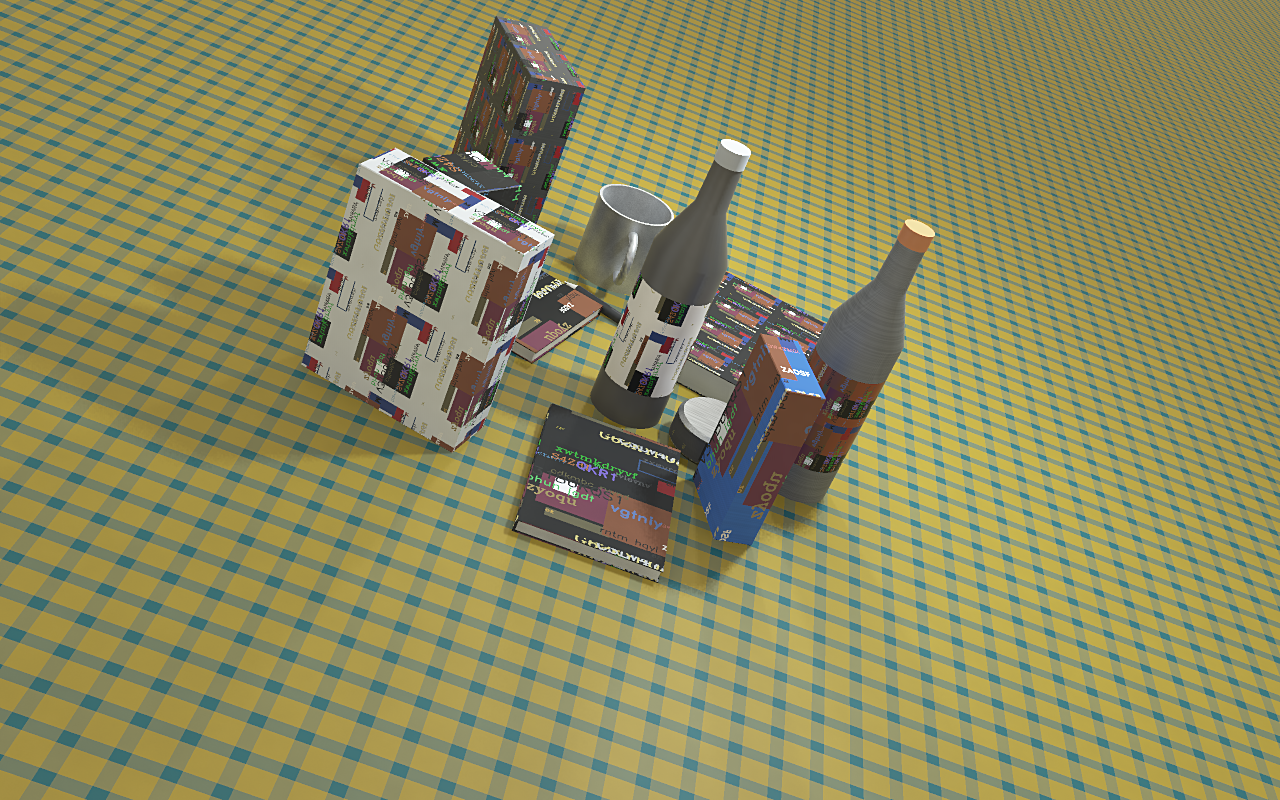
What's the distance from my viewpoint to the bottle near column 856, row 364 (m)? Leave out the unit.
Answer:
1.43
Which sits in front relative to the camera, the mug near column 620, row 236 or the book near column 600, row 493?
Answer:
book
Find the real distance, not the image one, between the book near column 600, row 493 and the mug near column 620, row 236. I need it in m. Leave out the unit.
Answer:
0.42
how much behind the point at column 405, row 229 is the point at column 812, row 98
I need it in m. Leave out the unit.
Answer:
1.26
Say the depth of the point at column 925, row 143. I need it in m. Leave out the unit.
Answer:
2.58
Which has more distance from the camera: the point at column 520, row 307 or the point at column 534, row 337?
Answer:
point at column 534, row 337
Let me know the depth of the point at column 494, row 235. I need it in m. Leave out the unit.
Answer:
1.28
